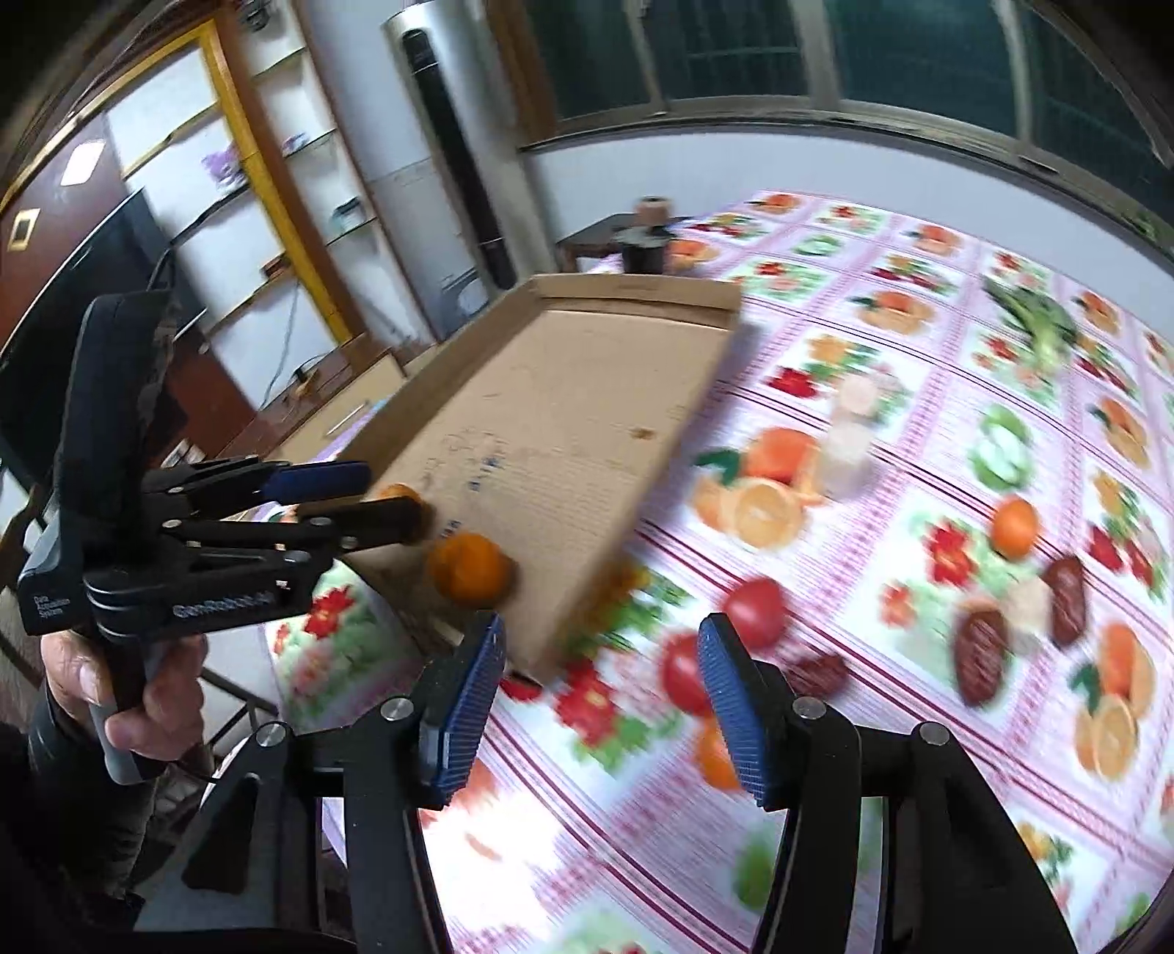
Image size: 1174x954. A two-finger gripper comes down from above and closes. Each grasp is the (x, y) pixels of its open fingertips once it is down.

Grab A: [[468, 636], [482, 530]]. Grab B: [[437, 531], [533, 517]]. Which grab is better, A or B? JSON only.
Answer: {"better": "A", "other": "misses"}

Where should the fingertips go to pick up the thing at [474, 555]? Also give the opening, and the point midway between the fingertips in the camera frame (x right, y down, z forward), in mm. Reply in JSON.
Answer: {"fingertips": [[434, 616], [519, 543]], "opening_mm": 59, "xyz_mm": [-62, 38, 222]}

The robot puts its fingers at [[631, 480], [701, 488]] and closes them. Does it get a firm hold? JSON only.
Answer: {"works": true}

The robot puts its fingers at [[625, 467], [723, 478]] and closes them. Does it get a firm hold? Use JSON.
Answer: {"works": true}

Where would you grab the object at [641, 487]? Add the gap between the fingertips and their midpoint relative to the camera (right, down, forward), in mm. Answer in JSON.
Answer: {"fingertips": [[602, 521], [669, 563]], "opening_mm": 43, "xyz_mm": [17, 18, 219]}

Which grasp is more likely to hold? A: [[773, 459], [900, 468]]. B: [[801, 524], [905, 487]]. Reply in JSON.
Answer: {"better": "A", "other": "slips"}

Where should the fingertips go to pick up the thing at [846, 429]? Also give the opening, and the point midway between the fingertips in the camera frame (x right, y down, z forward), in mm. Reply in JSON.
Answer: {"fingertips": [[797, 457], [883, 485]], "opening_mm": 50, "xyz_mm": [128, -18, 215]}

